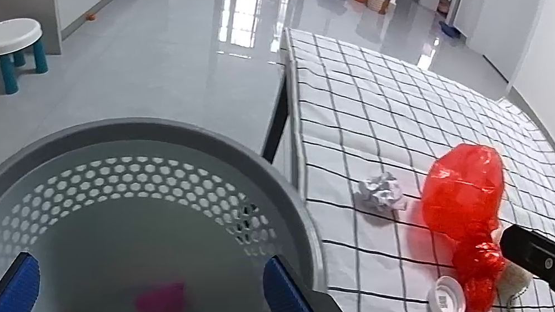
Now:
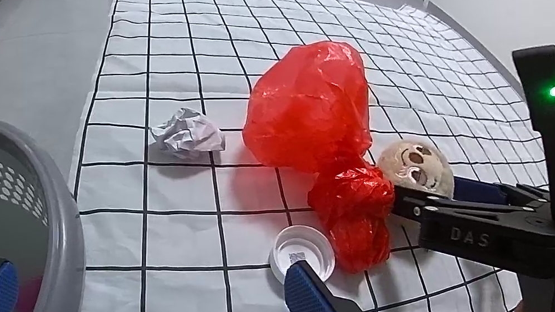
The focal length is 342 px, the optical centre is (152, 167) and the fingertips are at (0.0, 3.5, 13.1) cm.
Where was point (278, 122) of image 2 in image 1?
[448, 199]
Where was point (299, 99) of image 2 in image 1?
[465, 185]
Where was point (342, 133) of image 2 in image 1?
[485, 216]
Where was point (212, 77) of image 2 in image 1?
[385, 145]
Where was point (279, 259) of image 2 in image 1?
[436, 299]
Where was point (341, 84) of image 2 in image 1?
[495, 182]
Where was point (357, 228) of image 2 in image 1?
[482, 286]
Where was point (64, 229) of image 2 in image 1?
[319, 254]
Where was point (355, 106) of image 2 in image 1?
[497, 199]
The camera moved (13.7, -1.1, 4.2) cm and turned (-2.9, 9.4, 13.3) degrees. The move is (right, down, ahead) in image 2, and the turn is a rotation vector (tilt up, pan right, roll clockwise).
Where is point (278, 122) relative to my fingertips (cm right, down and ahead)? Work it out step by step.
Same point in image 1: (448, 199)
Lens distortion: too large to triangulate
Estimated depth ~ 20.2 cm
Right of the camera ~ 7.9 cm
Down from the camera ~ -2.8 cm
From the fingertips = (right, down, depth) - fingertips = (7.9, -2.8, 20.2) - (0.0, 3.5, 13.1) = (7.9, -6.3, 7.1) cm
Between the fingers? no
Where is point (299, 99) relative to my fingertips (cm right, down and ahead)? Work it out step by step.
Same point in image 1: (465, 185)
Lens distortion: too large to triangulate
Estimated depth ~ 19.4 cm
Right of the camera ~ 9.0 cm
Down from the camera ~ -4.2 cm
From the fingertips = (right, down, depth) - fingertips = (9.0, -4.2, 19.4) - (0.0, 3.5, 13.1) = (9.0, -7.7, 6.3) cm
Between the fingers? no
